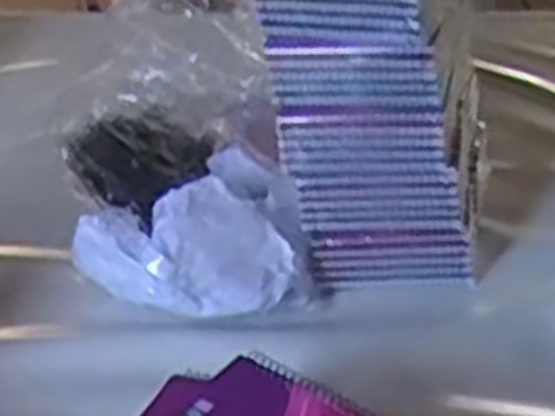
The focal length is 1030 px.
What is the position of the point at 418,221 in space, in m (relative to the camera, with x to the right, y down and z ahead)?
(0.111, 0.011, 0.806)

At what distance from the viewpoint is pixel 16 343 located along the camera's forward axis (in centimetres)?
84.7

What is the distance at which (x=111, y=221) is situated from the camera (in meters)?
0.81

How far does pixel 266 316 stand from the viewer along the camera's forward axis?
0.81 metres

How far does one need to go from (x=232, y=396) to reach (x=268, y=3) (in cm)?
28.9

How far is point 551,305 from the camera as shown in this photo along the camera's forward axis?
808 millimetres

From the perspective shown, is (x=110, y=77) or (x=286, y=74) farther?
(x=110, y=77)

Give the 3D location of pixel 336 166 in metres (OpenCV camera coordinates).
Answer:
(0.046, -0.032, 0.796)

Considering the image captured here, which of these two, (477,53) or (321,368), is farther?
(477,53)

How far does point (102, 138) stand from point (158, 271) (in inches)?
5.10

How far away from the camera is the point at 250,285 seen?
805mm

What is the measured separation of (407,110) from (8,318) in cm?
37.9

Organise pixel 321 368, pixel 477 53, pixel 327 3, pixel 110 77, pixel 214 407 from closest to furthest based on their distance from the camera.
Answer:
pixel 214 407
pixel 327 3
pixel 321 368
pixel 110 77
pixel 477 53

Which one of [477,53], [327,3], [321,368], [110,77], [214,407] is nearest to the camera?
[214,407]

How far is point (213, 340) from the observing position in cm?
80.8

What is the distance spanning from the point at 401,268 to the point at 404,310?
1.35 inches

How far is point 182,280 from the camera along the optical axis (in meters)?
0.80

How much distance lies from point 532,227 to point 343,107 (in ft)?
0.77

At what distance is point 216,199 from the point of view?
0.81 m

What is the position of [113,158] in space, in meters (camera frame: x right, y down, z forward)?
(-0.131, -0.039, 0.828)

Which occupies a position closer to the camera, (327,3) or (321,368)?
(327,3)

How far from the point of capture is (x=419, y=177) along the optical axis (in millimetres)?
784

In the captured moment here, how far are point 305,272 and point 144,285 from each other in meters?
0.13
